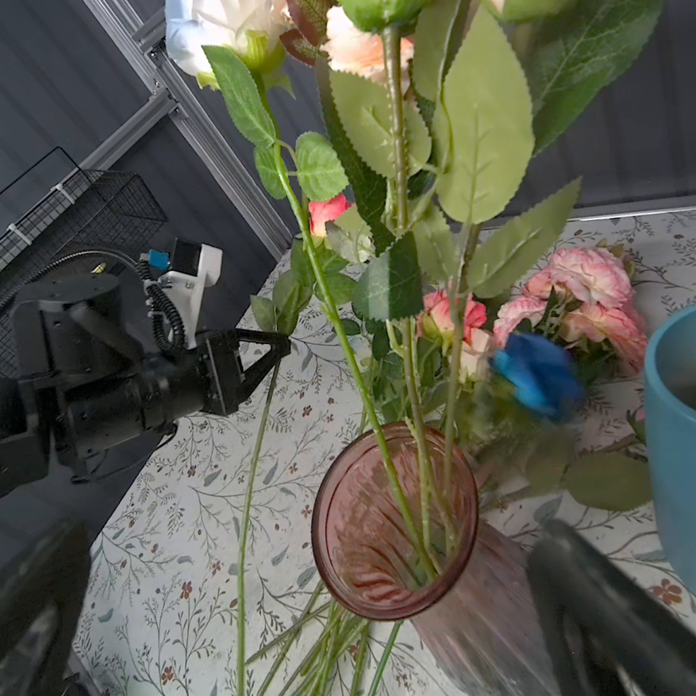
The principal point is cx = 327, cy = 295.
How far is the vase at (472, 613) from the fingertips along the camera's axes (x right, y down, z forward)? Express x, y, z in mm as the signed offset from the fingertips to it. [91, 125, 169]
